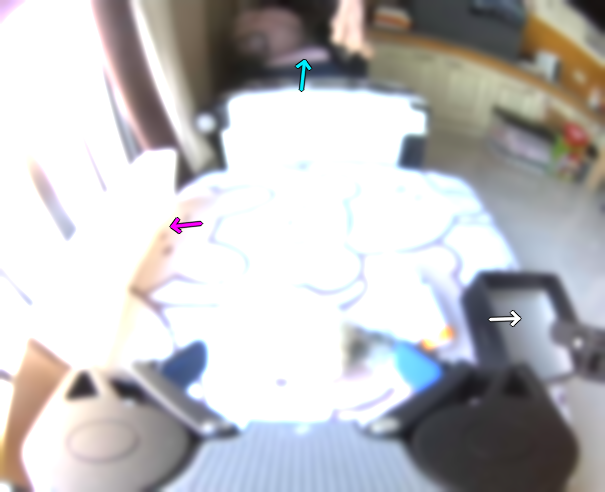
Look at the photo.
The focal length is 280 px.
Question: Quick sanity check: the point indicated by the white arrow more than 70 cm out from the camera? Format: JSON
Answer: {"result": false}

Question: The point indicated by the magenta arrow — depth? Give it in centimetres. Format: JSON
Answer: {"result_cm": 53.8}

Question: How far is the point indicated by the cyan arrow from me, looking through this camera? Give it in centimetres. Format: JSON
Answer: {"result_cm": 61.9}

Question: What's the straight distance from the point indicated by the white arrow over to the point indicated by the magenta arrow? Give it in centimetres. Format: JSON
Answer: {"result_cm": 67.5}

